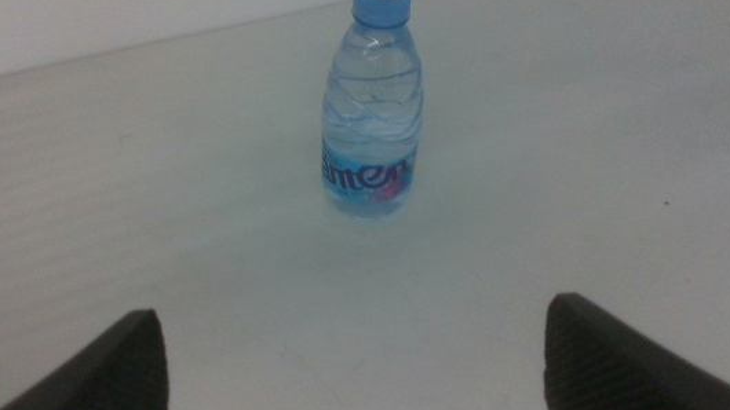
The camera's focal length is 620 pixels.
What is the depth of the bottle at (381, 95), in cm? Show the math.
Physical span ≈ 6.2 cm
Endpoints: (325, 89), (424, 100)
Span in pixels = √((424 - 325)² + (100 - 89)²) = 100 px
Distance from the camera = focal length · physical span / span in pixels = 620 · 6.2 / 100 = 38.4 cm
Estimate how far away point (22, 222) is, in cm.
44.4
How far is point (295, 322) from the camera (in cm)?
38.8
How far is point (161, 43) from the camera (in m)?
0.595
